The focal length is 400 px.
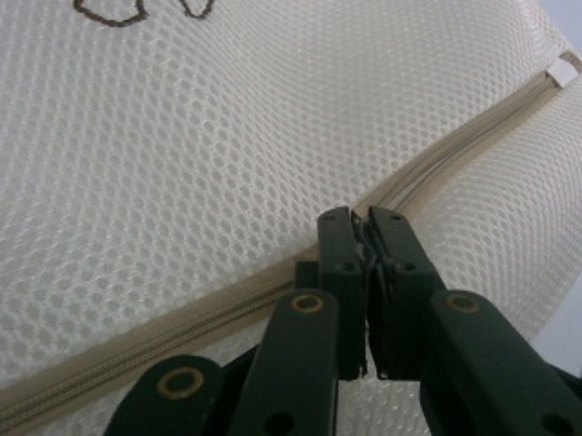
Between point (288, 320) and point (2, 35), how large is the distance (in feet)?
0.393

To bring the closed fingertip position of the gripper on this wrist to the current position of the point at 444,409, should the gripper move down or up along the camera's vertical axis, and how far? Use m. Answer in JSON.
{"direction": "down", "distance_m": 0.025}

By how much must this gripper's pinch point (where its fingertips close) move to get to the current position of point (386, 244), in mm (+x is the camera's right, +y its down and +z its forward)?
(1, -1, -30)

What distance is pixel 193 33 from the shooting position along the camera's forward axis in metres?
0.137

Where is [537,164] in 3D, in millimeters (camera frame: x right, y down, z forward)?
(101, -22, 154)

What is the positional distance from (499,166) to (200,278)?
123 mm

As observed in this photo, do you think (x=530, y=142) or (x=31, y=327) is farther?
(x=530, y=142)

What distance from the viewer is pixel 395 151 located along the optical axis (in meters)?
0.136

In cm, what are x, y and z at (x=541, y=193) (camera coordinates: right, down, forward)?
(9.8, -1.0, 14.7)

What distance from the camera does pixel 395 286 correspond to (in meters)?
0.072

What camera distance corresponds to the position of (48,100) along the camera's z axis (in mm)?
118

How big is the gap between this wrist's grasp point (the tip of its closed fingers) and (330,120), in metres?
0.055

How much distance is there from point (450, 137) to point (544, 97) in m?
0.070

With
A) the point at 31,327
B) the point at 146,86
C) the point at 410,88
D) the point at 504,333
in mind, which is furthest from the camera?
the point at 410,88

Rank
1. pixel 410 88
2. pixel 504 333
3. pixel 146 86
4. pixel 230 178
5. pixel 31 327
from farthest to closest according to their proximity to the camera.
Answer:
pixel 410 88 > pixel 146 86 > pixel 230 178 > pixel 31 327 > pixel 504 333

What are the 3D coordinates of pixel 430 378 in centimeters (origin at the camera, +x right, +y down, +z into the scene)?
(2.5, 2.9, 6.9)

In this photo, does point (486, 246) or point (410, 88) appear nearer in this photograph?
point (486, 246)

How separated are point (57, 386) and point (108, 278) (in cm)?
2.1

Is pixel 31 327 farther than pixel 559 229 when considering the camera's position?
No

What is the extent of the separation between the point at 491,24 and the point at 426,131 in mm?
81

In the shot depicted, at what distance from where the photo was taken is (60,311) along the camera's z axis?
8.1 cm

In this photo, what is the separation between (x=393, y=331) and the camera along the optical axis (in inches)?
2.86

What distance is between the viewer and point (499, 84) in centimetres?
16.8

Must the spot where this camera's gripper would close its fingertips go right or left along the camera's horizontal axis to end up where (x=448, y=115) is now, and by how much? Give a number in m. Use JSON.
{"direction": "right", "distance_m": 0.045}

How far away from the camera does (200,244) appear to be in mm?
92

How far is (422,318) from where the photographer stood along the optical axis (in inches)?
2.77

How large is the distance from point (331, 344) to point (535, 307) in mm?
114
